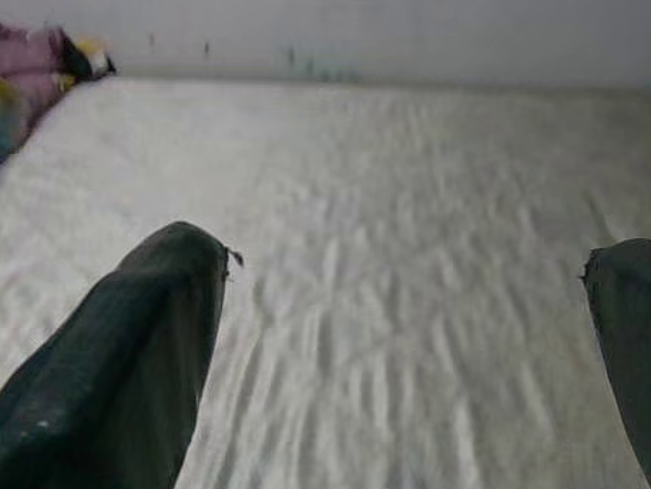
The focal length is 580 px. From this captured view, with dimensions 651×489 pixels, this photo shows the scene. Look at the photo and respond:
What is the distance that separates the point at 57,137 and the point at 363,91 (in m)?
0.602

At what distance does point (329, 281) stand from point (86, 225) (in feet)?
1.160

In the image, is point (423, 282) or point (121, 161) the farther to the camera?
point (121, 161)

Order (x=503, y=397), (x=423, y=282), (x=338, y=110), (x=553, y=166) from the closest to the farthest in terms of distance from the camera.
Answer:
1. (x=503, y=397)
2. (x=423, y=282)
3. (x=553, y=166)
4. (x=338, y=110)

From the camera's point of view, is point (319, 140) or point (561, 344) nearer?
point (561, 344)

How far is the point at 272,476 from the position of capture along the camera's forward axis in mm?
476

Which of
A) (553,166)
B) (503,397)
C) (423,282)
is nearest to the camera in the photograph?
(503,397)

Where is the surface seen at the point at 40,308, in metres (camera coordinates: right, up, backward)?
(-0.313, -0.071, -0.658)

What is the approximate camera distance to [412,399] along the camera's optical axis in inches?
21.26

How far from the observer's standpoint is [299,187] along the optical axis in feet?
2.897

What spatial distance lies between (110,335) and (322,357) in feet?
1.742

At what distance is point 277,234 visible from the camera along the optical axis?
77.5 centimetres

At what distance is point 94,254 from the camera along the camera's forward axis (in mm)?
746

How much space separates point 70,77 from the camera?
123.7 centimetres

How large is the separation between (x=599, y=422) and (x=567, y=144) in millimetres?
631

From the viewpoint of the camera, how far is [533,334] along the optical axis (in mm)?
612

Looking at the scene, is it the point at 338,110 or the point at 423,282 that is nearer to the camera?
the point at 423,282

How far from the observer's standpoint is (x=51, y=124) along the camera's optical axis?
1.093m

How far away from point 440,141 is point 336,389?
605 mm

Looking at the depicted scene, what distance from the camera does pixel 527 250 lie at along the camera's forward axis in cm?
74.2

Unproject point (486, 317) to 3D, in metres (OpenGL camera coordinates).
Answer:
(0.180, -0.081, -0.634)

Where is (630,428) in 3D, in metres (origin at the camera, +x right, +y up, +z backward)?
(0.048, -0.029, -0.088)
